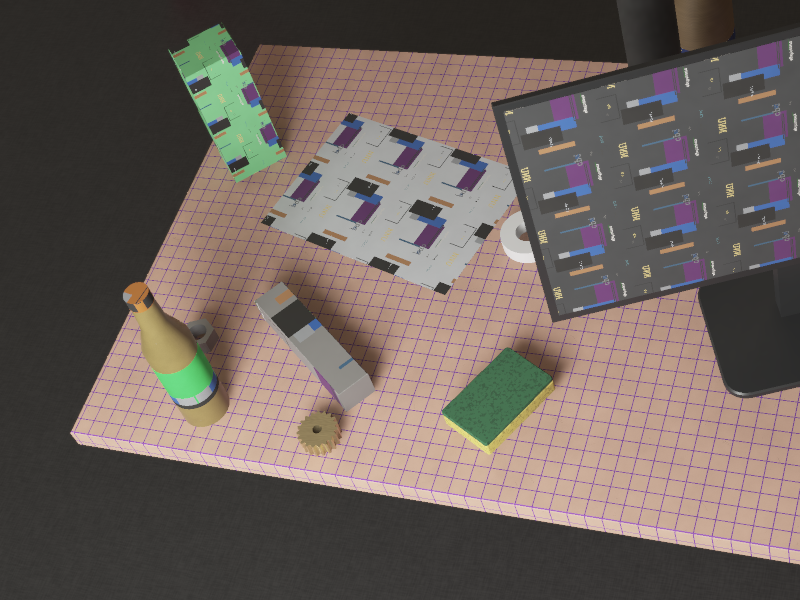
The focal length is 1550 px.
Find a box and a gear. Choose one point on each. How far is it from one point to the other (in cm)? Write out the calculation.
Box: at (315, 346), depth ≈ 184.5 cm
Gear: at (319, 433), depth ≈ 178.9 cm
Gap across the image ≈ 9.9 cm
Depth gap = 184.5 − 178.9 = 5.6 cm
Straight-line distance = √(gap across the image² + depth gap²) = √(9.9² + 5.6²) = 11.4 cm
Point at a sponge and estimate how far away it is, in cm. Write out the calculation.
Pixel: (498, 400)
Edges: (463, 435), (533, 365)
Apparent span = √((533 − 463)² + (435 − 365)²) = 99 px
Real span ≈ 11.6 cm
Depth = focal length × real span / apparent span = 1550 × 11.6 / 99 = 181.6 cm
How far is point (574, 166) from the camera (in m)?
1.497
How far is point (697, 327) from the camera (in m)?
1.774
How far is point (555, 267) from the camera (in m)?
1.613
